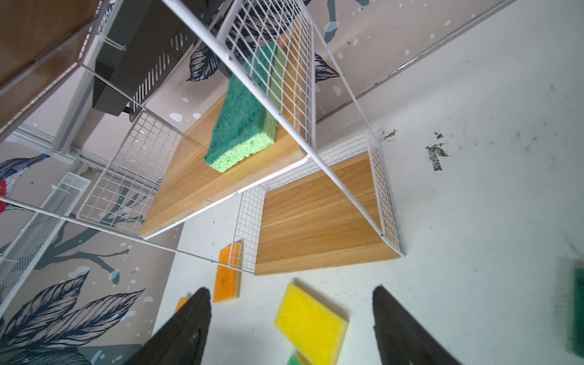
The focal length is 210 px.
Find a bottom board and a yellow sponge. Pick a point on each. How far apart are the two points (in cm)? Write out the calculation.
Bottom board: pixel (315, 232), depth ≈ 38.6 cm
Yellow sponge: pixel (311, 326), depth ≈ 31.1 cm
Difference across the image ≈ 11.6 cm
Depth difference = 38.6 − 31.1 = 7.5 cm
Total distance = √(difference across the image² + depth difference²) = √(11.6² + 7.5²) = 13.8 cm
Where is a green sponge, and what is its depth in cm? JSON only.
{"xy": [244, 131], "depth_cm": 14.8}
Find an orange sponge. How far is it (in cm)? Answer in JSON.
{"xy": [228, 278], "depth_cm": 47.4}
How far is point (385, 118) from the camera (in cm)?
41.9
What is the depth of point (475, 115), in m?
0.32
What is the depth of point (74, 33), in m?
0.23
